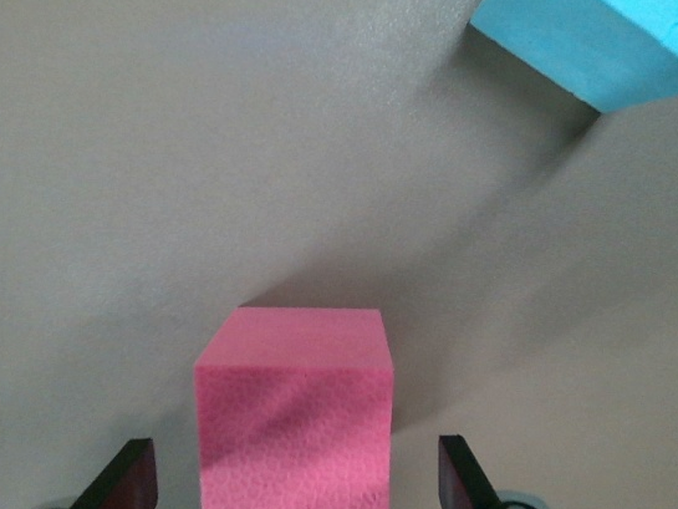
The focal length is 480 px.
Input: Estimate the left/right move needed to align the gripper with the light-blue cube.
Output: right 8.8 cm
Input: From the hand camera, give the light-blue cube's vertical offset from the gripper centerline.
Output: up 12.4 cm
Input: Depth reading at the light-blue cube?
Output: ~12.5 cm
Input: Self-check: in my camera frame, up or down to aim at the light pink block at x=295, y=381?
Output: up
